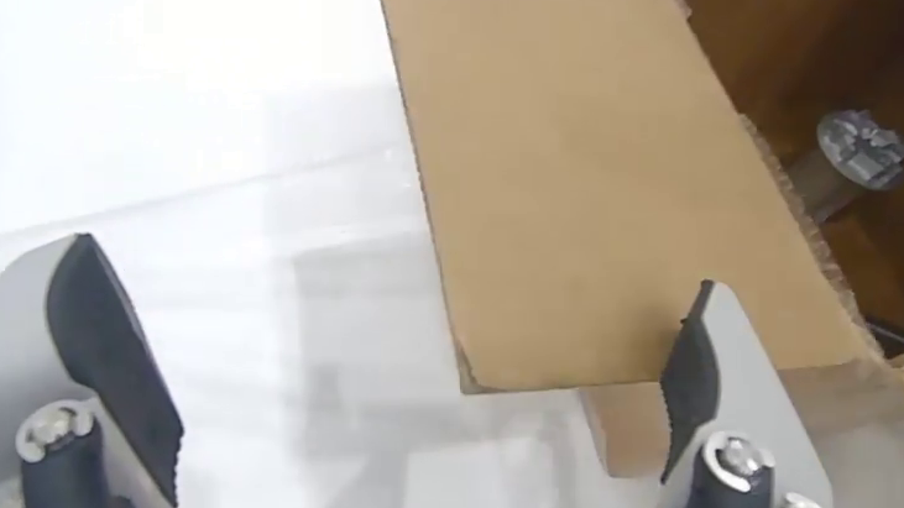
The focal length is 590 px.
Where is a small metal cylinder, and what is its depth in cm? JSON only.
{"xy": [856, 157], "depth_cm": 33.1}
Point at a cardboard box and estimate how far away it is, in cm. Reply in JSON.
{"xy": [620, 40], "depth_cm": 19.3}
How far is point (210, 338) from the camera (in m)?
0.285
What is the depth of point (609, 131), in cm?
17.3
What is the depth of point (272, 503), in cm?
25.2
